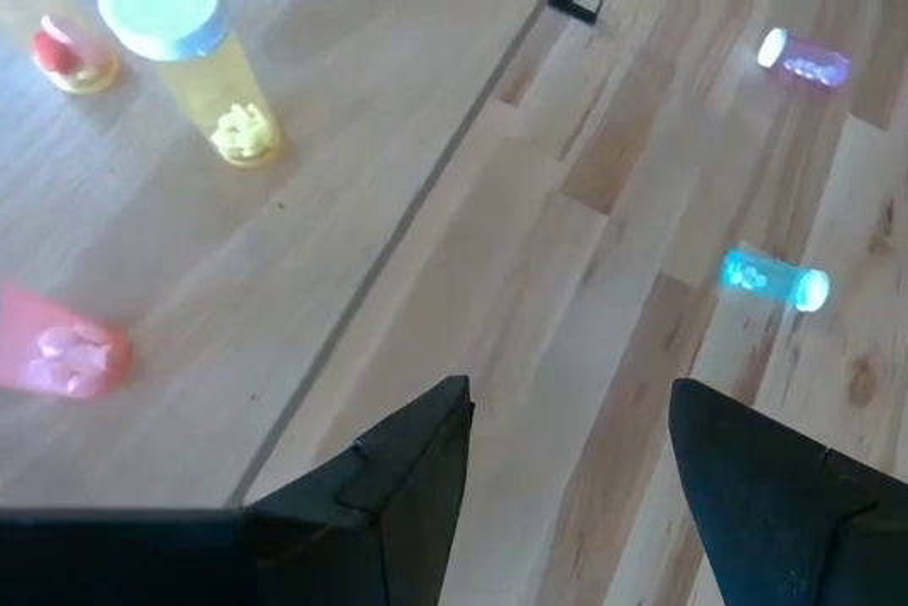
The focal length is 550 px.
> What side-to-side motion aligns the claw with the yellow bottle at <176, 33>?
Left 0.094 metres.
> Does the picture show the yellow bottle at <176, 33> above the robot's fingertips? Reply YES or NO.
YES.
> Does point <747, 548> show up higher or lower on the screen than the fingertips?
Lower.
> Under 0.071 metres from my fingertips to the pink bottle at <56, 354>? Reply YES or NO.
NO.
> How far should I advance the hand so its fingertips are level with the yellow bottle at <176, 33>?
Approximately 0.046 metres.
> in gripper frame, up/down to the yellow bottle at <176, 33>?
Up 0.073 metres.
